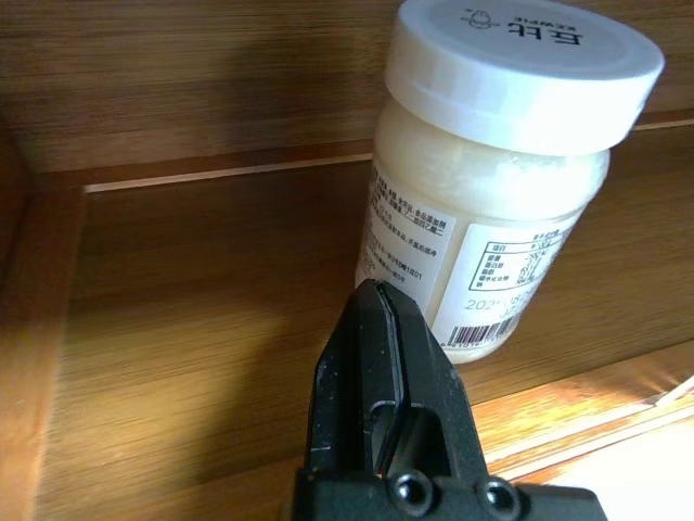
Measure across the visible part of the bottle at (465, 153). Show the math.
True size ~ 5.4 cm
Edge pixels: (384, 109), (580, 216)
Apparent size = sqrt((580 - 384)**2 + (216 - 109)**2) = 223 px
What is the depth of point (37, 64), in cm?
16.5
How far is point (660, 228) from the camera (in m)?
0.21
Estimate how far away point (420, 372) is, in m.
0.07
